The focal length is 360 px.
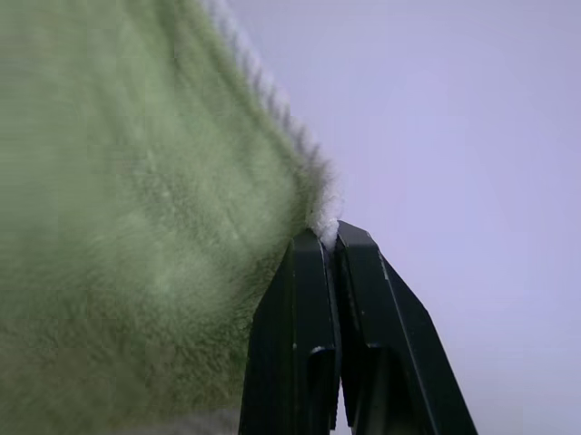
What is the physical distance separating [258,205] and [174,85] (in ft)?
0.15

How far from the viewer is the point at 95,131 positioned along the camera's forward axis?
0.355 feet

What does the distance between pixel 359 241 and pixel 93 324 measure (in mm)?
73

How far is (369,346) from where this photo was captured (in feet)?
0.20

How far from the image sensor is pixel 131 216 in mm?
102

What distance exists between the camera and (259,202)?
0.331 feet

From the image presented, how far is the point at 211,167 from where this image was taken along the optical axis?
10.4 centimetres

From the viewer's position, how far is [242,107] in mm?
105

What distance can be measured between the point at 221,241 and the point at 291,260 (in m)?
0.03

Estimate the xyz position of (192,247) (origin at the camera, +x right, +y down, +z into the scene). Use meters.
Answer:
(-0.026, 0.009, 0.100)

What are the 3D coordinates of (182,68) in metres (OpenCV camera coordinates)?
(-0.031, -0.046, 0.109)

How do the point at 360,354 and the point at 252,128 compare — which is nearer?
the point at 360,354

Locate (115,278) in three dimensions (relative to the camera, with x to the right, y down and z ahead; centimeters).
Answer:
(-4.6, 1.7, 9.6)

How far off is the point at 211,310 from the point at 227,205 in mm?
30

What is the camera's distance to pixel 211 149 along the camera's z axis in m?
0.10

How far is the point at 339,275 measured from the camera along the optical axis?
0.07 metres

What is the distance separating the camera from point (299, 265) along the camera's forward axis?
0.243 ft

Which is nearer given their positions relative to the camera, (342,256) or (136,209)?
(342,256)

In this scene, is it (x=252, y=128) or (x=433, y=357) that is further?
(x=252, y=128)

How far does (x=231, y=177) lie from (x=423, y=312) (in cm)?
6.3

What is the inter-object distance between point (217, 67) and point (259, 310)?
0.244 ft
